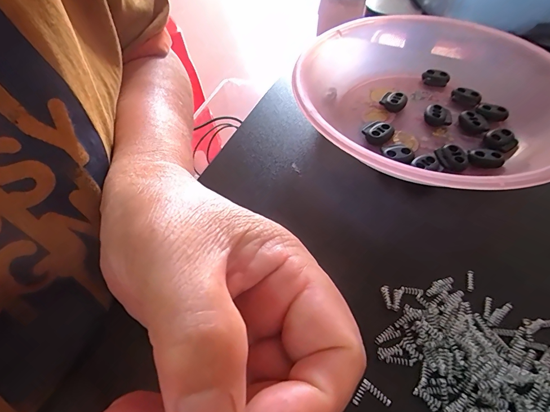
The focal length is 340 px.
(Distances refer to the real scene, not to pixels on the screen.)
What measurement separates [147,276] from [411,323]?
0.131m

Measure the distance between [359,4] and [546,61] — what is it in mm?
1058

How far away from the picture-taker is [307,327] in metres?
0.103

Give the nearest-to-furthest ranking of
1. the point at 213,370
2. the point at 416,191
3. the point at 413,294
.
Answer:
the point at 213,370 < the point at 413,294 < the point at 416,191

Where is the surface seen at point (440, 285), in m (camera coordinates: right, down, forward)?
(0.086, 0.041, 0.177)

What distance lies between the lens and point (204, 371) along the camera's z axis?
3.23 inches

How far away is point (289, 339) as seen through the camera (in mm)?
105

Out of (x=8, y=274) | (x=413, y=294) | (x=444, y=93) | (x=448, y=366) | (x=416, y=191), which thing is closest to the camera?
(x=8, y=274)

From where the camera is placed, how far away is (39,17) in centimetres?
13.6

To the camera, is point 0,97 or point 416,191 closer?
point 0,97

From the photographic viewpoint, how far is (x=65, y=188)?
0.144 metres

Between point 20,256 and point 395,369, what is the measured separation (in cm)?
16.6

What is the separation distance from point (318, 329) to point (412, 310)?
0.088 m

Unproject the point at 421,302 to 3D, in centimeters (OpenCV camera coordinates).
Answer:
(7.5, 4.9, 17.4)

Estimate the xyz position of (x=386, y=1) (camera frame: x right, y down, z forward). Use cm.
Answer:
(16.6, -30.3, 50.5)

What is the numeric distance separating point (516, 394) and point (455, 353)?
0.085 ft

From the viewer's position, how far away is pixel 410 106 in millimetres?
274

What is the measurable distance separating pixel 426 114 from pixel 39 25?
0.803ft

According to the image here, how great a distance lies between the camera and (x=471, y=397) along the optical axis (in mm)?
146

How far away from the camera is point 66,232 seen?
144 mm

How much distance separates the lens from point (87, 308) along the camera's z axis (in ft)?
0.526

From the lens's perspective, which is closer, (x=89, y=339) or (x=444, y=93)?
(x=89, y=339)

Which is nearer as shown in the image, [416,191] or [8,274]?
[8,274]
